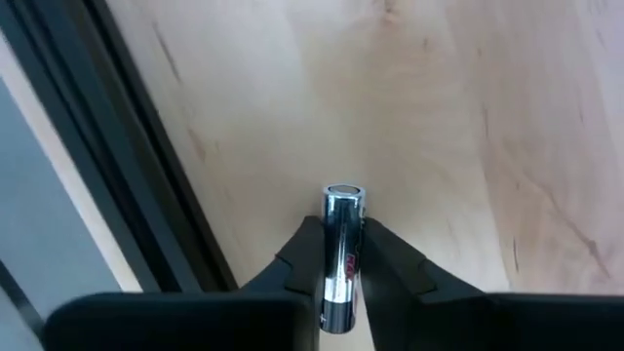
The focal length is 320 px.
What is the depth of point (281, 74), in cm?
8.8
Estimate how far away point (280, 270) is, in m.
0.068
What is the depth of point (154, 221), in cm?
9.8
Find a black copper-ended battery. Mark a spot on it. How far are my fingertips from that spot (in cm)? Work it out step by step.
Where the fingertips would meet: pixel (344, 234), depth ≈ 11.0 cm
Black copper-ended battery: pixel (345, 196), depth ≈ 8.7 cm
Ahead = object depth − fingertip depth = 8.7 − 11.0 = -2.3 cm
Right of the fingertips ≈ -0.2 cm
Down from the fingertips ≈ -1.4 cm
Straight-line distance = √(ahead² + right² + down²) = √((-2.3)² + (-0.2)² + (-1.4)²) = 2.7 cm
